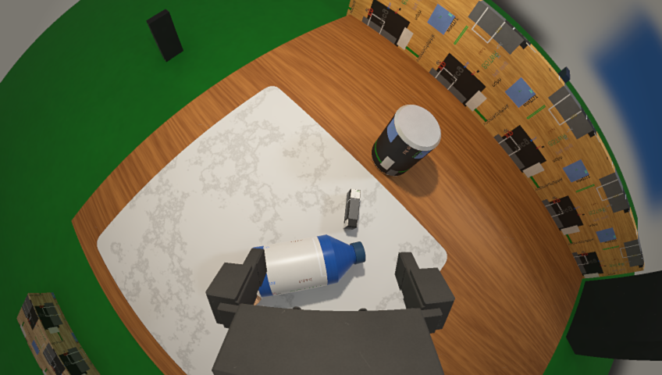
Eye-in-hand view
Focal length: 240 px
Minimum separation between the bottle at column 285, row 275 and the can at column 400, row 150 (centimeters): 12.6
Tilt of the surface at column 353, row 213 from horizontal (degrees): 1
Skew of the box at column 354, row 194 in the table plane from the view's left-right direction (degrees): 83
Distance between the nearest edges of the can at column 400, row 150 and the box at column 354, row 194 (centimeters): 6.0
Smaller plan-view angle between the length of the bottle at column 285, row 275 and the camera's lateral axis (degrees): 12
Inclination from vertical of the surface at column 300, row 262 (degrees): 82
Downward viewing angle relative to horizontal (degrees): 71
